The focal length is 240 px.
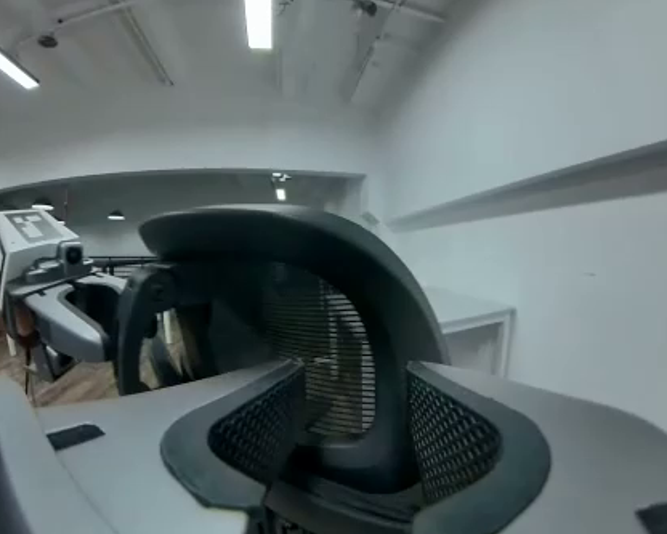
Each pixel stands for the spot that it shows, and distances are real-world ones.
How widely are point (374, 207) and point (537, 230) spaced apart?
2.058 meters

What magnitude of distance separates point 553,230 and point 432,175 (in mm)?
1087

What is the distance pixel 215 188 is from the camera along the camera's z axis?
4244 millimetres

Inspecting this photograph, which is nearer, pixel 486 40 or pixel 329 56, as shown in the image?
pixel 486 40

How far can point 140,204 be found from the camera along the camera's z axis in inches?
155.68

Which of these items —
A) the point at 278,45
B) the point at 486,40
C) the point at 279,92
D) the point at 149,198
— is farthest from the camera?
the point at 149,198

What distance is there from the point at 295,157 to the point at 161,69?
206.4 cm

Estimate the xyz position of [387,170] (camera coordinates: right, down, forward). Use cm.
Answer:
(63.8, -115.3, 271.3)

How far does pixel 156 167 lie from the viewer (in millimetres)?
2498

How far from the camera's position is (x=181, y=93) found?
2.454 metres

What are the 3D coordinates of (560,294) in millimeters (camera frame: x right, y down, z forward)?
(1134, 163, 931)

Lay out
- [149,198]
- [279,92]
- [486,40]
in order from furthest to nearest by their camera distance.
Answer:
[149,198] → [279,92] → [486,40]

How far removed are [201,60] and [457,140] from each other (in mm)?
2958

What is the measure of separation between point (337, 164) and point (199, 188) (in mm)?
2930

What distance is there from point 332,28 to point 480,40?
1.432m

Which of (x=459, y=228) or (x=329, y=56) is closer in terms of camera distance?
(x=459, y=228)

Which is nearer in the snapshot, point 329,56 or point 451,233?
point 451,233

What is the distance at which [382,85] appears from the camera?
92.47 inches

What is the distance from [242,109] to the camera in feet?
8.585

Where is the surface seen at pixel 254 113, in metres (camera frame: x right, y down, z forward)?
(-1.031, -1.909, 2.642)

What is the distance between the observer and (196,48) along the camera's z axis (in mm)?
1905

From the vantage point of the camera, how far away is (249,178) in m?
4.419

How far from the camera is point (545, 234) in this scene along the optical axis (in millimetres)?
995
